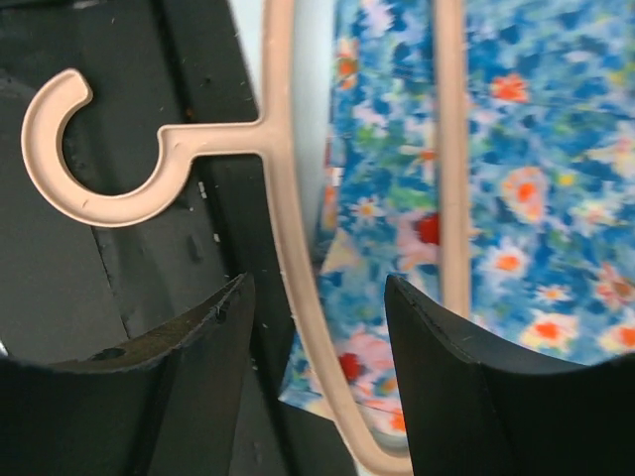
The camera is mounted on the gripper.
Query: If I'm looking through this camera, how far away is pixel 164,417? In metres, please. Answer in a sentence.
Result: The camera sees pixel 164,417 at a depth of 0.066 m.
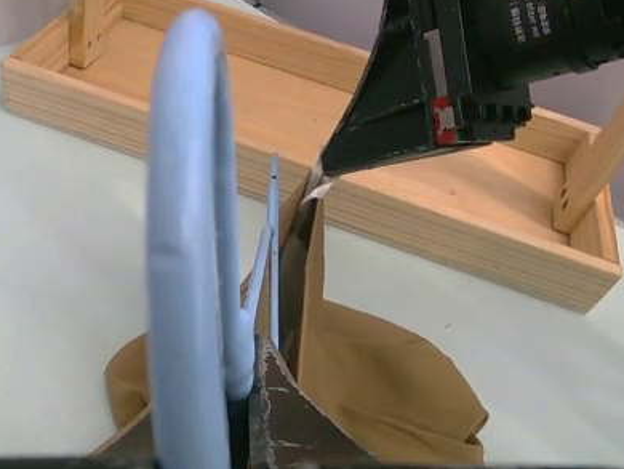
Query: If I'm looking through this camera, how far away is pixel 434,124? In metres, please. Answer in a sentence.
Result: The camera sees pixel 434,124 at a depth of 0.292 m.
